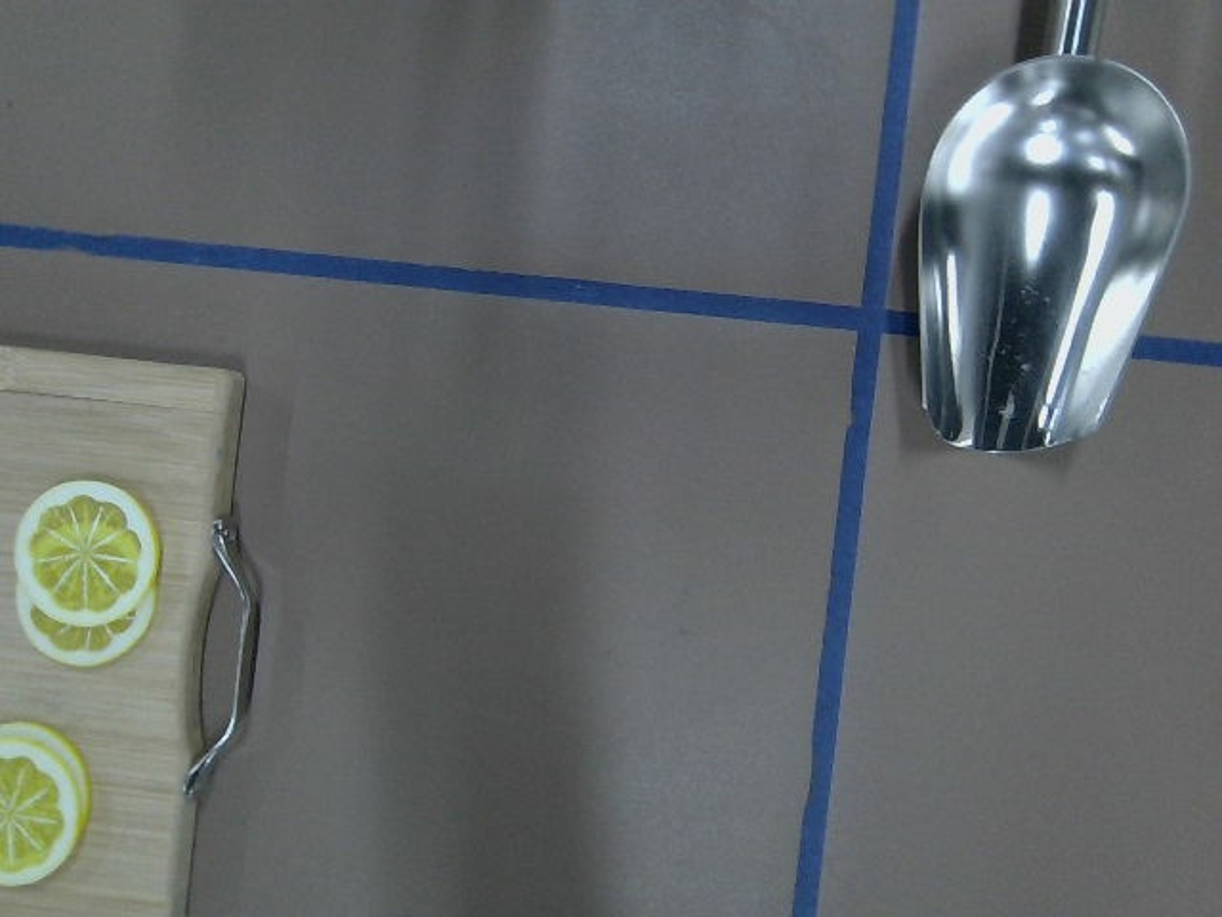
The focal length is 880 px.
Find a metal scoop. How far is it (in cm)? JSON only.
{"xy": [1054, 201], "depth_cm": 33.5}
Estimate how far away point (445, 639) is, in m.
0.376
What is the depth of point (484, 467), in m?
0.376
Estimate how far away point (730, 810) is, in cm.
37.1
